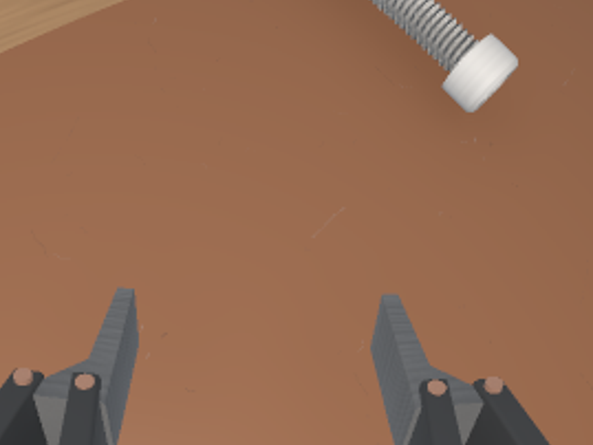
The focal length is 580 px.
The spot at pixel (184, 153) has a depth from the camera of 20 centimetres.
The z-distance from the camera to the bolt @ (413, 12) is 22 centimetres.
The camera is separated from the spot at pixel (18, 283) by 18 centimetres.
